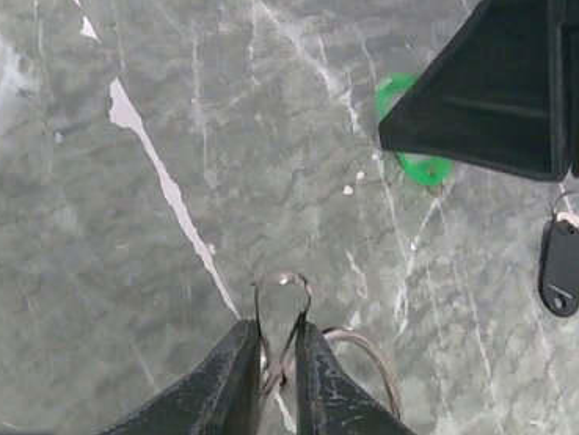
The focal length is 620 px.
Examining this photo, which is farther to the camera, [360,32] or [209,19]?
[360,32]

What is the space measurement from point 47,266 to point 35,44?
86 mm

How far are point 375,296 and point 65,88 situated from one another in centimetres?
13.6

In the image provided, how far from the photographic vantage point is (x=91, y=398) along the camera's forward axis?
0.180 metres

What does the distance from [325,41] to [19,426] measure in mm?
203

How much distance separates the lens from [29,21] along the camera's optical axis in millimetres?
231

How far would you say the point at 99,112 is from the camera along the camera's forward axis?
0.737 feet

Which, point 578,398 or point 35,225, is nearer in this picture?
point 35,225

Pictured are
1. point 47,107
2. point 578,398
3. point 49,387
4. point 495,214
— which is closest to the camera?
point 49,387

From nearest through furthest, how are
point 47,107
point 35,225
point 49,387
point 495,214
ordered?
point 49,387 < point 35,225 < point 47,107 < point 495,214

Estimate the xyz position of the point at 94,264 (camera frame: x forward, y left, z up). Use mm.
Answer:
(199, 63, -15)

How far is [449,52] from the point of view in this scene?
22.0cm

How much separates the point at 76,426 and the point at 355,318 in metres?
0.103

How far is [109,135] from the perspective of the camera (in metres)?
0.222

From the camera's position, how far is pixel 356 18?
302 mm

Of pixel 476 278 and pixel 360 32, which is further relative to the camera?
pixel 360 32

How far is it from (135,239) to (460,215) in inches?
5.57

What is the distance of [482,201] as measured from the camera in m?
0.279

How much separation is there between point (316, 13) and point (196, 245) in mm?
137

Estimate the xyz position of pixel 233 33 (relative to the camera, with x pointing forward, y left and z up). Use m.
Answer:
(0.266, 0.024, 0.077)

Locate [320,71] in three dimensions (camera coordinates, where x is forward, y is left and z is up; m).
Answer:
(0.276, -0.014, 0.064)

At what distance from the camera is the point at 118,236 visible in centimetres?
20.6

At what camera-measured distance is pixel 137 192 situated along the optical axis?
216mm
